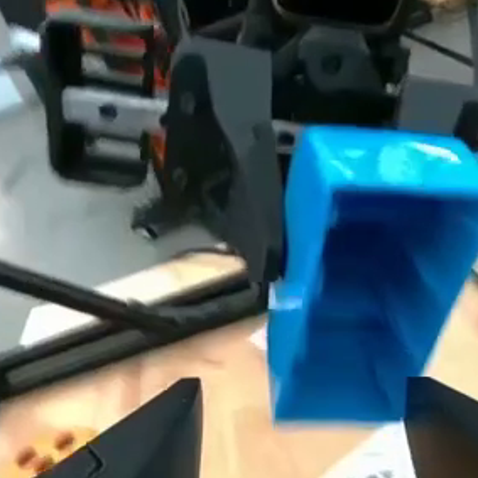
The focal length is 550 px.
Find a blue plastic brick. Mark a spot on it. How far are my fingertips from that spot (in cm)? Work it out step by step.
Where the fingertips would meet: at (304, 398), depth ≈ 10.9 cm
Blue plastic brick: at (392, 191), depth ≈ 9.5 cm
Ahead = object depth - fingertip depth = 9.5 - 10.9 = -1.4 cm
Right of the fingertips ≈ 1.4 cm
Down from the fingertips ≈ -3.9 cm
Straight-line distance = √(ahead² + right² + down²) = √((-1.4)² + 1.4² + (-3.9)²) = 4.4 cm
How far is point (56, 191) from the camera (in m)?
3.677
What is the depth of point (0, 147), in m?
4.953
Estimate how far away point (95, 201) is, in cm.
331.1
